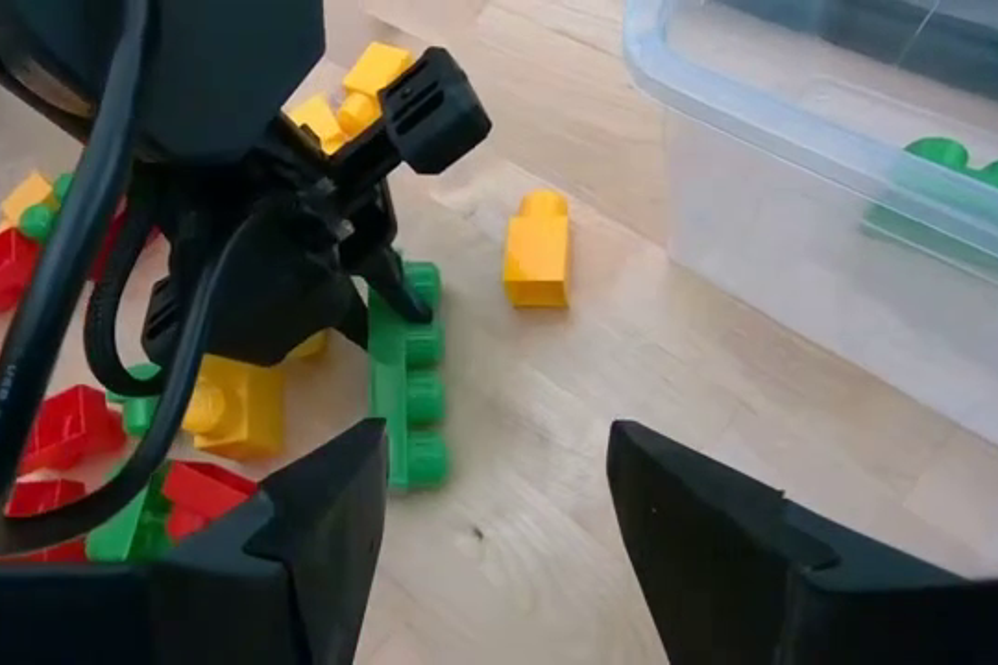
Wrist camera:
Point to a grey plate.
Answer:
no grey plate visible
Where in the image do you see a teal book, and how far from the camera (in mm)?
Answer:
not found
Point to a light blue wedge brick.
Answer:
light blue wedge brick not found
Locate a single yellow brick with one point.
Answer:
column 538, row 250
